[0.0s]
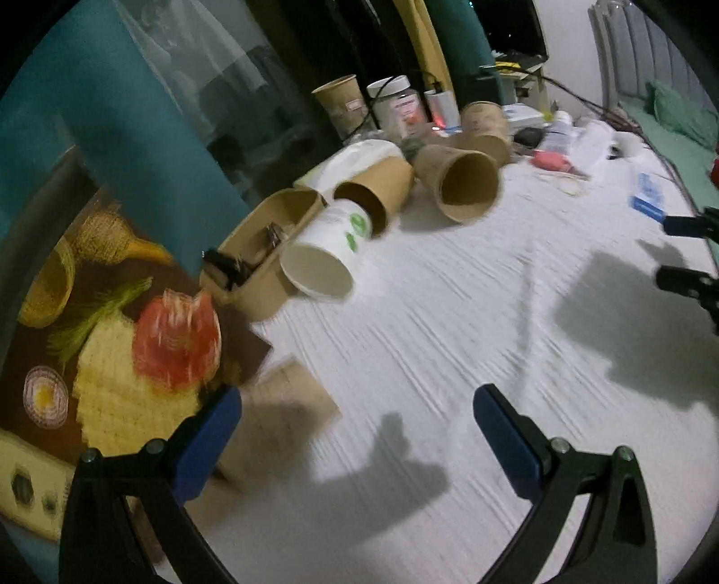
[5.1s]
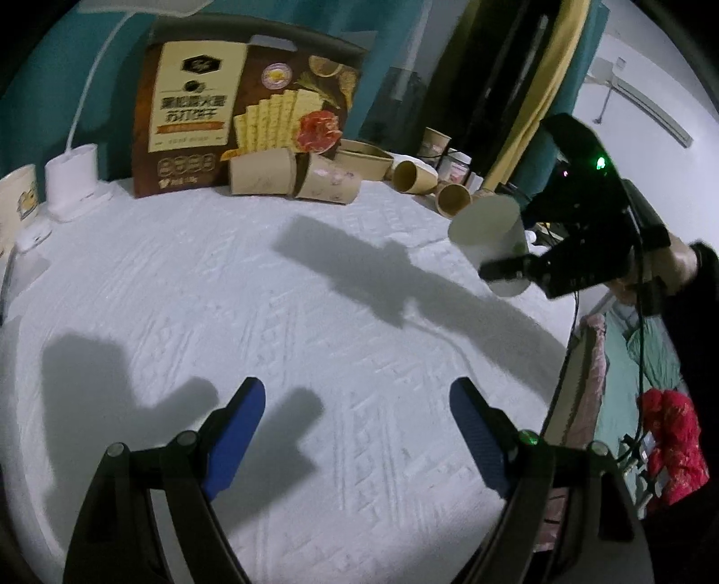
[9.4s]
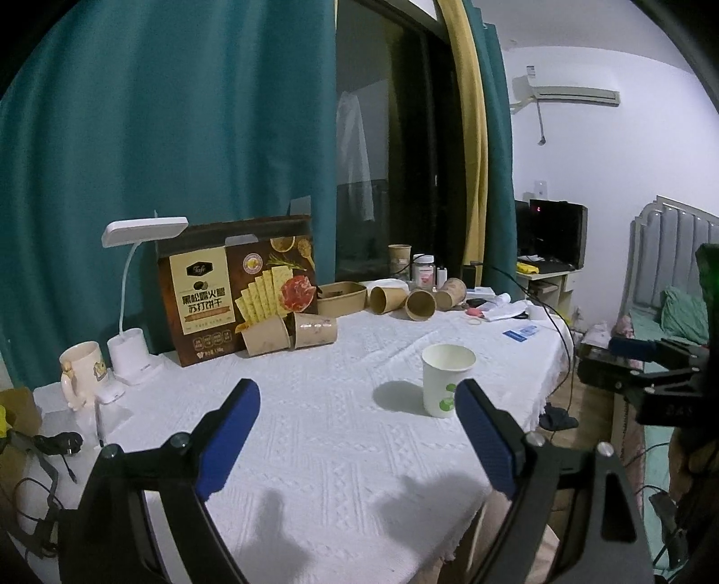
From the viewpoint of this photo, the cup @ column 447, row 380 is 31.1 cm away.
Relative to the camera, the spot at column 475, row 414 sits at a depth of 9.0 cm.
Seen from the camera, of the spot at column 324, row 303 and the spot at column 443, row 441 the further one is the spot at column 324, row 303.
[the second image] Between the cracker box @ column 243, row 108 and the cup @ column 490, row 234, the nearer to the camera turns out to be the cup.
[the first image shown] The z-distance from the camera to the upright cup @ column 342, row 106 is 35.0 cm.
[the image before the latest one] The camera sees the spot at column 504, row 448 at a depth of 6.7 cm.
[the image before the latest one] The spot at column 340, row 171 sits 35.9 cm from the camera.
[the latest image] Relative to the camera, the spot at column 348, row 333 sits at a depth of 61.5 cm.
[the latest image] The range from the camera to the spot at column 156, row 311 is 50.7 cm.
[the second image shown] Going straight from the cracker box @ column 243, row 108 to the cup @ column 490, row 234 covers 34.1 cm.
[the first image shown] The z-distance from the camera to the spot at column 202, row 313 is 20.7 cm.
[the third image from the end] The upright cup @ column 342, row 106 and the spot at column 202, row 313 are 36.6 cm apart.
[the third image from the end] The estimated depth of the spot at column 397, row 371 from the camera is 20.4 cm.
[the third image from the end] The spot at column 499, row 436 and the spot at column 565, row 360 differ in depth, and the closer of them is the spot at column 499, row 436.
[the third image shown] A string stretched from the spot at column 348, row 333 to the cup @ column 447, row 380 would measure 33.0 cm.
